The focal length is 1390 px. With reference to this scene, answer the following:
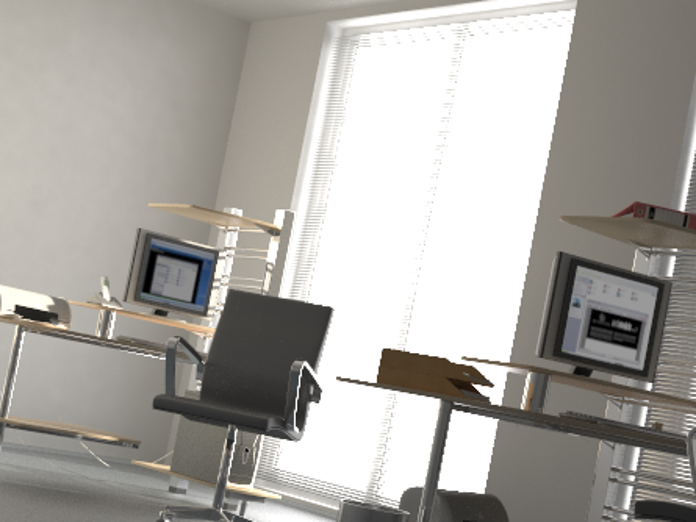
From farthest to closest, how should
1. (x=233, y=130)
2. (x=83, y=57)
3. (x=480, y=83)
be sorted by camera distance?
1. (x=233, y=130)
2. (x=83, y=57)
3. (x=480, y=83)

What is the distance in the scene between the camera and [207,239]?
9.10 meters

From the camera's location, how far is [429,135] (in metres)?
8.01

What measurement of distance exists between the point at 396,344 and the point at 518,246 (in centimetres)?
104

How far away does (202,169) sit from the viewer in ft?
29.7

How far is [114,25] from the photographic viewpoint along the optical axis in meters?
8.58

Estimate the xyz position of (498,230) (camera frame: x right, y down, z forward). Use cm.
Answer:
(78, -16, 727)

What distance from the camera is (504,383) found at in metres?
7.17

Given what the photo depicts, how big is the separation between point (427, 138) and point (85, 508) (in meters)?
3.23

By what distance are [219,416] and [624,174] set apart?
2.43m

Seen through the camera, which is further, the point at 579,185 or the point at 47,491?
the point at 579,185

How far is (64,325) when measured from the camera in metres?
6.68

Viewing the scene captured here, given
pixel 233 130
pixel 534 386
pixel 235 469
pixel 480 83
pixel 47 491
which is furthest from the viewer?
pixel 233 130

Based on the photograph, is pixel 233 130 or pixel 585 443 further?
pixel 233 130

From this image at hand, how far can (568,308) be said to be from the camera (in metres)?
4.83

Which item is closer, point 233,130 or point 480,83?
point 480,83

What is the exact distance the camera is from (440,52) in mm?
7905

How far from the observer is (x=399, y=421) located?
752 cm

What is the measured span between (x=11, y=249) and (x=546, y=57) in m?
3.31

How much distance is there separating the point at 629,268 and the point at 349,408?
202cm

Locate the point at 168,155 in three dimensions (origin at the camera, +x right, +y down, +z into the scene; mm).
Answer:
(-1147, -669, 8878)

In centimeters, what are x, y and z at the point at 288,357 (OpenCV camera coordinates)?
(-25, 41, 588)

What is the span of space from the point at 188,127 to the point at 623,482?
4583mm
